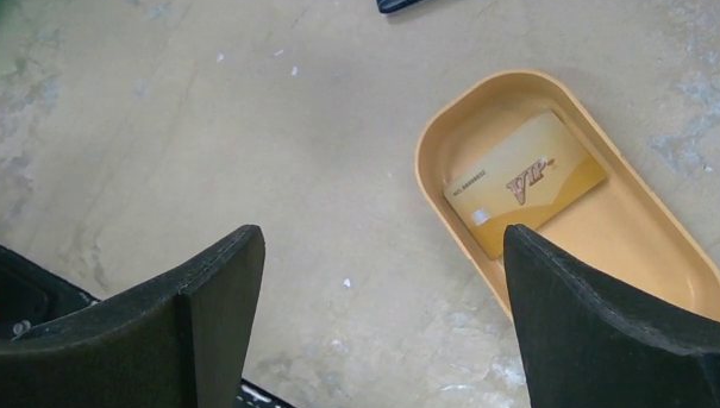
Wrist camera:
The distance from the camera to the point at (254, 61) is 41.2 centimetres.
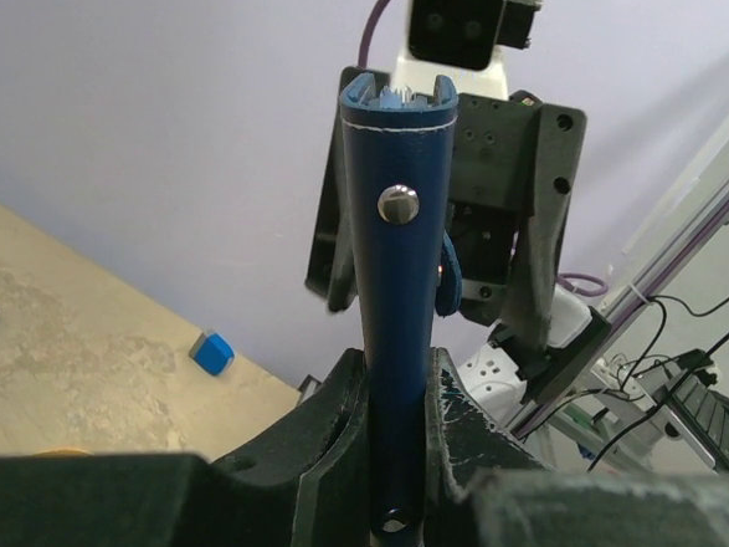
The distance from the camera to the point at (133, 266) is 82.4 centimetres.
